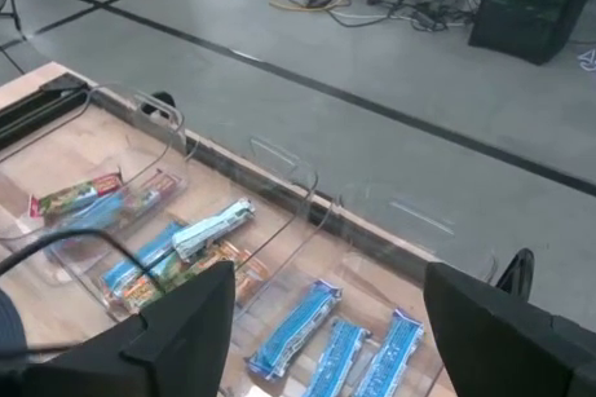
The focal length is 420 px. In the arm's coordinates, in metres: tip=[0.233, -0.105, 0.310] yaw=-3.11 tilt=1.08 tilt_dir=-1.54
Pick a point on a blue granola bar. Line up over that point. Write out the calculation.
Blue granola bar: at (391, 364)
Going straight down, the gripper lands: below the image
Error right in the image ~ 0.090 m
Error up in the image ~ 0.102 m
Image right, in the arm's axes = (cos(yaw), sin(yaw)) = (cos(-3.11), sin(-3.11)) = (-1.000, -0.032)
Image up, in the arm's axes = (-sin(yaw), cos(yaw)) = (0.032, -1.000)
Move = error right * image right + error up * image up = 0.090 * (-1.000, -0.032) + 0.102 * (0.032, -1.000) = (-0.087, -0.105) m
Goal = tip + move = (0.233, -0.105) + (-0.087, -0.105) = (0.146, -0.210) m
Length of the move = sqrt((-0.087)**2 + (-0.105)**2) = 0.136 m
Already lined up (within 0.02 m)? 0.136 >= 0.02, so no
